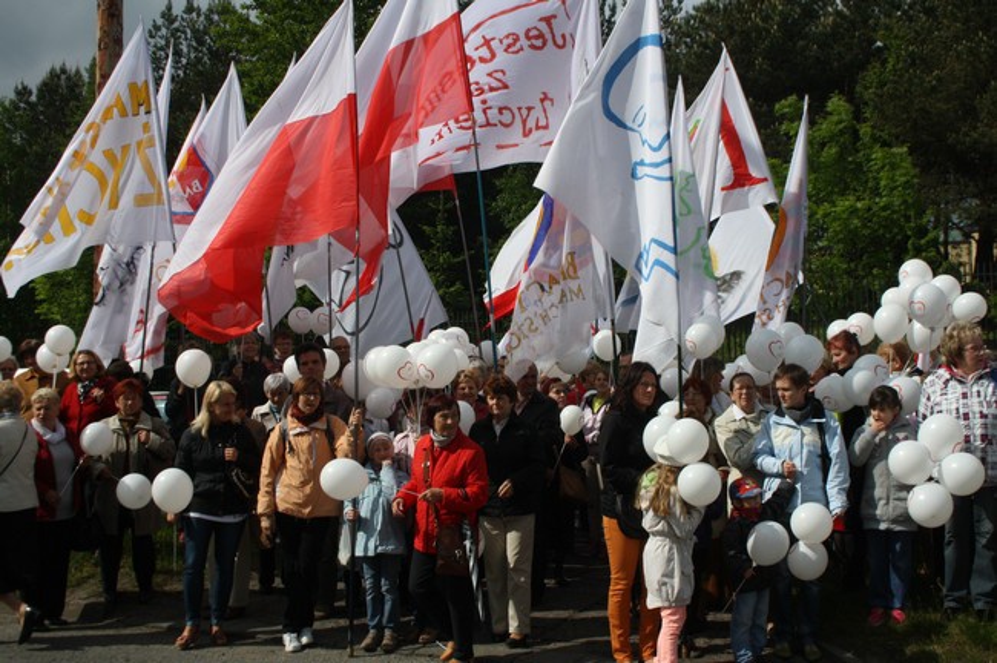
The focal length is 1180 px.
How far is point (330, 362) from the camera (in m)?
9.992
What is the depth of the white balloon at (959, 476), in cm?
730.5
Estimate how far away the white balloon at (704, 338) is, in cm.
871.1
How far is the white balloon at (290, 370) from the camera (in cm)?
990.6
